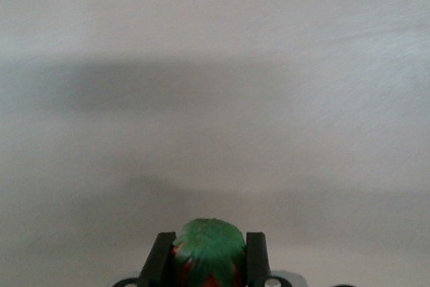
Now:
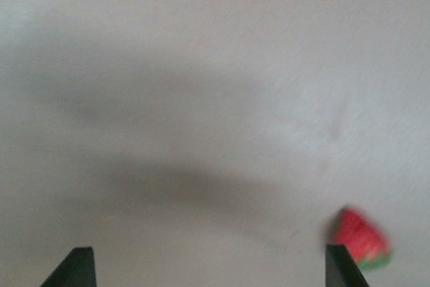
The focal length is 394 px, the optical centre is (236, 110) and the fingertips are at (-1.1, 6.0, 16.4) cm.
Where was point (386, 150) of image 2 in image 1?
out of view
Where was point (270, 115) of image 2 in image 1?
[379, 30]
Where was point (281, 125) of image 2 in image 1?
[395, 36]
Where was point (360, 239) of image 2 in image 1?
out of view
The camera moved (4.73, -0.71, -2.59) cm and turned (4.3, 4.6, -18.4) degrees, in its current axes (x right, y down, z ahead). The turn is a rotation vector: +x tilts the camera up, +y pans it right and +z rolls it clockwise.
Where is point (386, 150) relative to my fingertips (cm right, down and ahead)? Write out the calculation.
In image 1: out of view, so can't triangulate
Estimated depth ≈ 24.7 cm
Right of the camera = (x - centre x) · depth / focal length = (386 - 236) · 24.7 / 394 = 9.4 cm
Down from the camera = (y - centre y) · depth / focal length = (150 - 110) · 24.7 / 394 = 2.5 cm
Offset = (right, down, depth) - fingertips = (9.4, 2.5, 24.7) - (-1.1, 6.0, 16.4) = (10.5, -3.5, 8.3) cm
Between the fingers? no
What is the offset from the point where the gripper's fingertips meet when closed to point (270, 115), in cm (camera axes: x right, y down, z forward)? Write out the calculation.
In image 1: (379, 30)
Lens distortion: small
With the camera's turn undone = (379, 30) rotated by (-4.3, -4.6, 18.4) degrees = (356, 104)
Disparity in x = 356 - 270 = 86 px
Pixels from centre = 356 - 236 = 120 px
Depth = (focal length · move right - pixels from centre · move ahead) / disparity = (394 · 4.73 - 120 · (-2.59)) / 86 = (1863.62 - (-310.8)) / 86 = 2174.42 / 86 = 25.3 cm
Right of the camera = (x - centre x) · depth / focal length = (270 - 236) · 25.3 / 394 = 2.2 cm
Down from the camera = (y - centre y) · depth / focal length = (115 - 110) · 25.3 / 394 = 0.3 cm
Offset = (right, down, depth) - fingertips = (2.2, 0.3, 25.3) - (-1.1, 6.0, 16.4) = (3.3, -5.7, 8.9) cm
Between the fingers? no
